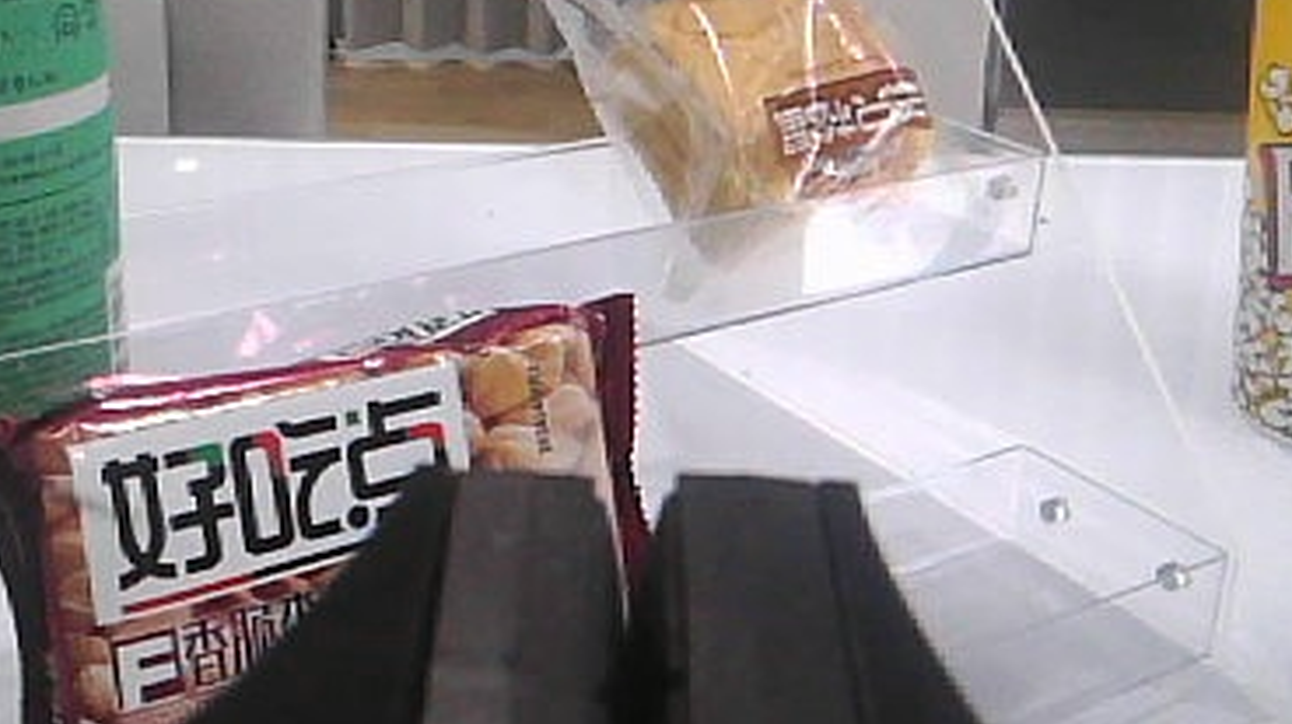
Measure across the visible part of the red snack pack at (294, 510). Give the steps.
Physical size ≈ 13.8 cm
Edges: (17, 617), (631, 382)
Size in the image = √((631 − 17)² + (617 − 382)²) = 657 px
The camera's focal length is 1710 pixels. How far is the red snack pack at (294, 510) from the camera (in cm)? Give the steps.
Distance = focal length × physical size / size in the image = 1710 × 13.8 / 657 = 35.9 cm
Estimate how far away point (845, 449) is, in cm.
61.1
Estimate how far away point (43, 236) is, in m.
0.351
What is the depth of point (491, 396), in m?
0.367
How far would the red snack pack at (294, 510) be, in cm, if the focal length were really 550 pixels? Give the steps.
Distance = focal length × physical size / size in the image = 550 × 13.8 / 657 = 11.6 cm
